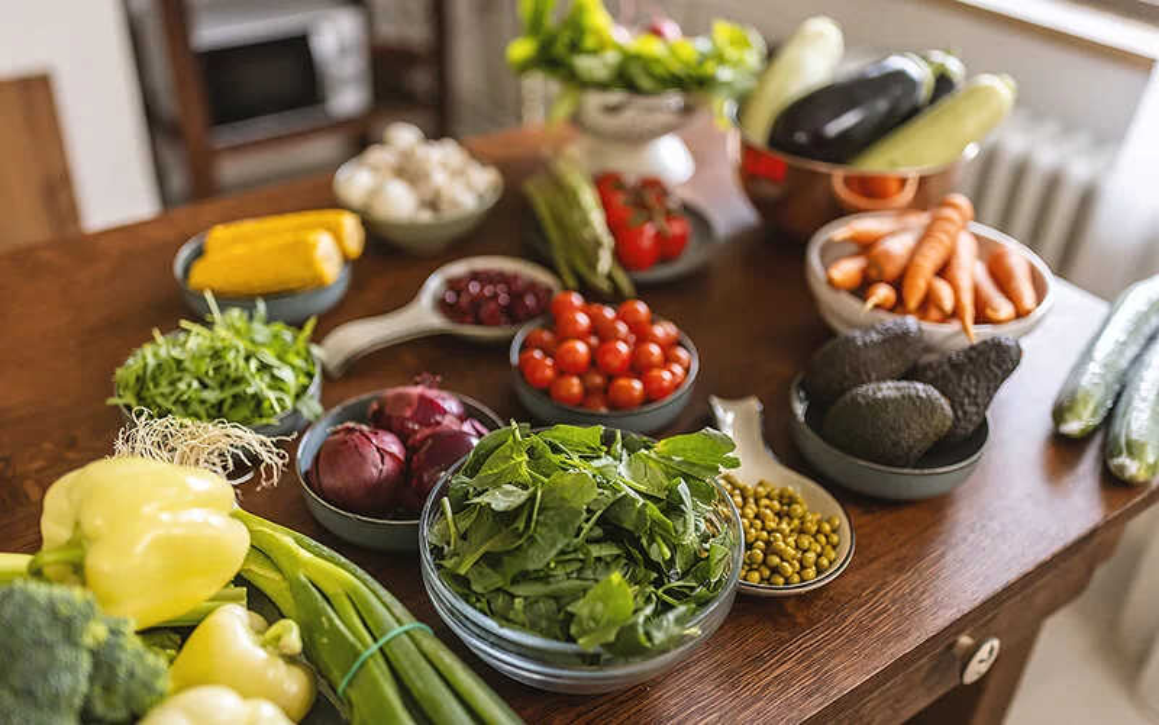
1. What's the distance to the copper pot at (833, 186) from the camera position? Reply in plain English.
137.1 cm, roughly.
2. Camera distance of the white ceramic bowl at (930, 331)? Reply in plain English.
That's 122.4 cm.
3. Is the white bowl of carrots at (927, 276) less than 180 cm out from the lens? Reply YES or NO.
YES
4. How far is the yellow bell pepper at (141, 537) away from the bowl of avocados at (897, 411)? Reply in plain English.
Straight line: 53.8 cm.
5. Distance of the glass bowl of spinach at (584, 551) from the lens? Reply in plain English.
Its depth is about 96.5 cm.
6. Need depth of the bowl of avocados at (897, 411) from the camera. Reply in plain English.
About 111.1 cm from the camera.
